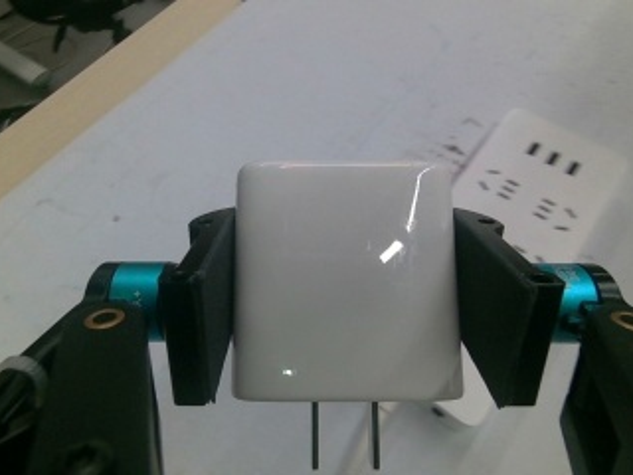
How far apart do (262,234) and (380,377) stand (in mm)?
39

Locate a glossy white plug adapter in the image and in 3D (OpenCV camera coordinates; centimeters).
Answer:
(343, 284), at (0.6, 1.0, 9.1)

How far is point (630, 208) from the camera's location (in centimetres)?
31.2

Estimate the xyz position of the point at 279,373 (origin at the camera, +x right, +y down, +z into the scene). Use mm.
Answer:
(-8, 28, 89)

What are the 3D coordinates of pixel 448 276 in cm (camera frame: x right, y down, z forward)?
(2.8, 0.8, 9.3)

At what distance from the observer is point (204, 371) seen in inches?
3.07

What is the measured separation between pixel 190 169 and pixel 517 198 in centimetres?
24.3

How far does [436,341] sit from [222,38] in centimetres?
40.6

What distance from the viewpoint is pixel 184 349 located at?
0.076 m

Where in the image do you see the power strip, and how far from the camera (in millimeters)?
(544, 183), 291 millimeters

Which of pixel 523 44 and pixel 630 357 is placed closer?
pixel 630 357

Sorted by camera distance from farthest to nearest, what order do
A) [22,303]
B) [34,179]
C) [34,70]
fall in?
[34,70], [34,179], [22,303]

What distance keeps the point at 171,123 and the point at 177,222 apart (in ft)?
0.330

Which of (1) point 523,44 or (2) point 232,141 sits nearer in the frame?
(2) point 232,141

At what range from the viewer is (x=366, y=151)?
34.4 cm

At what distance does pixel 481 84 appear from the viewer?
37.4cm

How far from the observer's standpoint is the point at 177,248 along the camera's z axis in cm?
31.1

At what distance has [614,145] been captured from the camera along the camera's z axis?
13.31 inches

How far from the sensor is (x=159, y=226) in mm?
321
